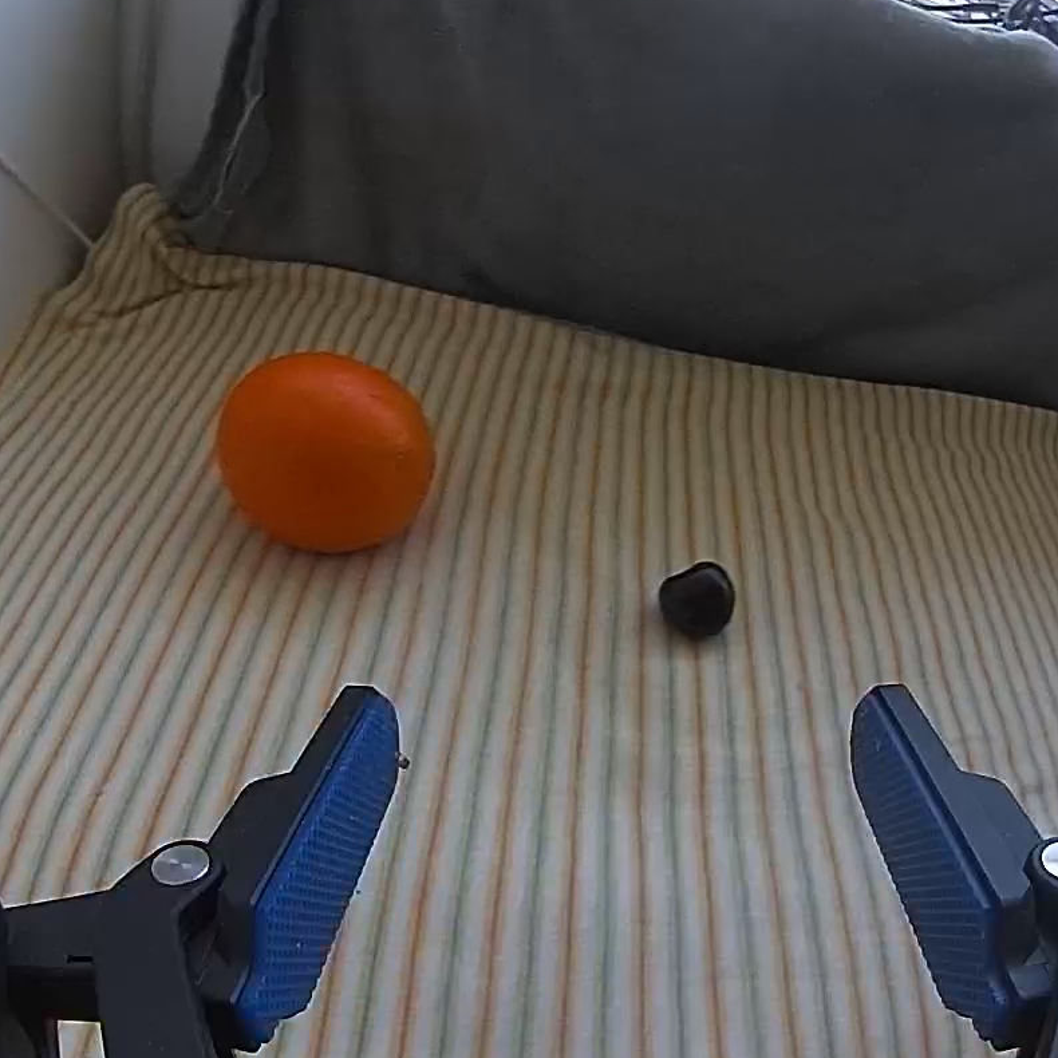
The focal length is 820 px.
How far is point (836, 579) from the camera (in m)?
0.30
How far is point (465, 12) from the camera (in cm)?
29.6
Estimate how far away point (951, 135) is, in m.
0.31
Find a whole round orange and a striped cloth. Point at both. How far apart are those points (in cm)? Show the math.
Whole round orange: at (324, 449), depth ≈ 23.6 cm
Striped cloth: at (630, 1054), depth ≈ 15.7 cm
Gap across the image ≈ 16.9 cm
Depth gap = 23.6 - 15.7 = 7.9 cm
Straight-line distance = √(gap across the image² + depth gap²) = √(16.9² + 7.9²) = 18.7 cm
